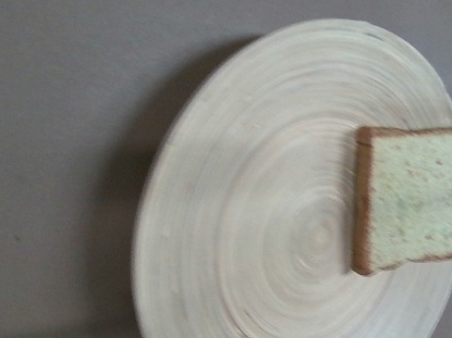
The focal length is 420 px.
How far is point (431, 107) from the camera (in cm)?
33.6
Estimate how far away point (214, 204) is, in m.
0.256
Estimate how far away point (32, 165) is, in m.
0.215
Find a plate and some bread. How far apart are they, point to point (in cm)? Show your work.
Plate: pixel (266, 336), depth ≈ 30.9 cm
Bread: pixel (430, 187), depth ≈ 33.4 cm
Gap in the image plane ≈ 17.2 cm
Depth gap = 33.4 − 30.9 = 2.5 cm
Distance = √(gap in the image plane² + depth gap²) = √(17.2² + 2.5²) = 17.4 cm
